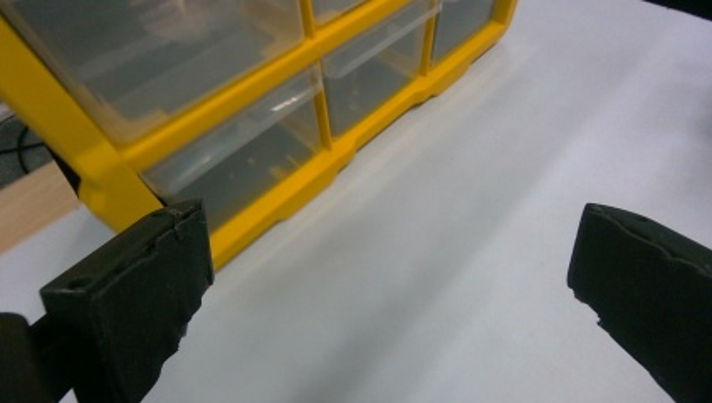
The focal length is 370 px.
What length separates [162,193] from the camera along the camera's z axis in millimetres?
186

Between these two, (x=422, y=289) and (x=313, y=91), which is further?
(x=422, y=289)

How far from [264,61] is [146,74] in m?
0.062

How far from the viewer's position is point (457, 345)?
229 mm

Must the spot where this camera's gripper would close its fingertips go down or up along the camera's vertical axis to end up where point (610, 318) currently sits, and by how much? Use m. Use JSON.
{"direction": "down", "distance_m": 0.018}

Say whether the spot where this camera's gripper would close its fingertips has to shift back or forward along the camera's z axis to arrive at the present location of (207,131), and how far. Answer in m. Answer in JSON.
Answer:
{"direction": "forward", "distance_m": 0.075}

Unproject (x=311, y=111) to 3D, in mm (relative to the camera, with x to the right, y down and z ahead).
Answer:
(-31, -62, 250)

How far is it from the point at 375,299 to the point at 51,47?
20.8 cm

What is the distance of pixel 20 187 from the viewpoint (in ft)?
1.083

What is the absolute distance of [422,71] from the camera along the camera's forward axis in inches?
12.96

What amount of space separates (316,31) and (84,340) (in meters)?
0.197

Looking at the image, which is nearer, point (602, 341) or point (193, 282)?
point (193, 282)

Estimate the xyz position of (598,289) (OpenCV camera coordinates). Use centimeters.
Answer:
(5.4, 2.0, 8.1)

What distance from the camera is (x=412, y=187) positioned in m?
0.297

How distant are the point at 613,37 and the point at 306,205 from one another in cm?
39.0

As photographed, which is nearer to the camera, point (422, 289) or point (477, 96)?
point (422, 289)

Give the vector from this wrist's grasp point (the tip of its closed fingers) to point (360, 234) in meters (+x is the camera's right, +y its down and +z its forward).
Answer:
(-0.007, 0.017, 0.161)

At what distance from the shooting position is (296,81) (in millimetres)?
214

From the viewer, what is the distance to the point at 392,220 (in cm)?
28.0

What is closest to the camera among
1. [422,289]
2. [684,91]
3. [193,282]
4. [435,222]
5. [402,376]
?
[193,282]

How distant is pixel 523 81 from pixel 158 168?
0.341 meters

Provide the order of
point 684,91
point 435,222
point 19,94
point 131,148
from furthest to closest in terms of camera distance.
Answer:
point 684,91 > point 435,222 > point 131,148 > point 19,94

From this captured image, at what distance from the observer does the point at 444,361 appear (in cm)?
22.4

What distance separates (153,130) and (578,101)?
1.182 ft

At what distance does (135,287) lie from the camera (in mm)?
62

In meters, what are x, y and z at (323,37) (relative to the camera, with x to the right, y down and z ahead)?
(-0.019, -0.096, 0.212)

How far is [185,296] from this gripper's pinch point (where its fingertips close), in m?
0.060
